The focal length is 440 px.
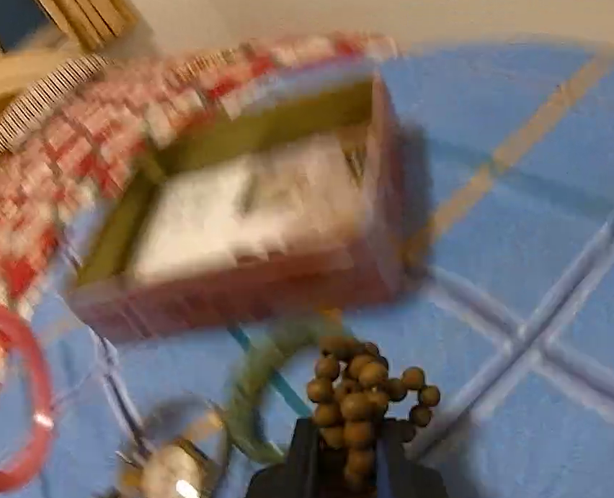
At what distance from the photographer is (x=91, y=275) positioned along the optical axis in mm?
266

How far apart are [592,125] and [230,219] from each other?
0.23m

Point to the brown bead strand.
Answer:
(357, 397)

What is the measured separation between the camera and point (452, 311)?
17.1cm

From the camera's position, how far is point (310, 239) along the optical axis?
0.566 ft

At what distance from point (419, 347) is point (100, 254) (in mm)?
219

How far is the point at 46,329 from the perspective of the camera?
303 millimetres

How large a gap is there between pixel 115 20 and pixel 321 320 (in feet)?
7.37

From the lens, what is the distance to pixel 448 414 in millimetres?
143

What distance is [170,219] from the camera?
321 mm

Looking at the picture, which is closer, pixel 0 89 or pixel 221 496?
pixel 221 496

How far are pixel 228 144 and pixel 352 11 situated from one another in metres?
1.50

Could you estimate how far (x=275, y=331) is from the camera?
0.650 ft

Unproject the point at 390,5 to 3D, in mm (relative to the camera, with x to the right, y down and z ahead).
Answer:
(274, -881, 1382)

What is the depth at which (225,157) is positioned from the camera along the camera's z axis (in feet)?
1.09

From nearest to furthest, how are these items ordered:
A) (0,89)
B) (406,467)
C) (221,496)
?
(406,467)
(221,496)
(0,89)

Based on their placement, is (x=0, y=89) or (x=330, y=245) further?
(x=0, y=89)

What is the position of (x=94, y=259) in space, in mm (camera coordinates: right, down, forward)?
(-143, 3, 272)
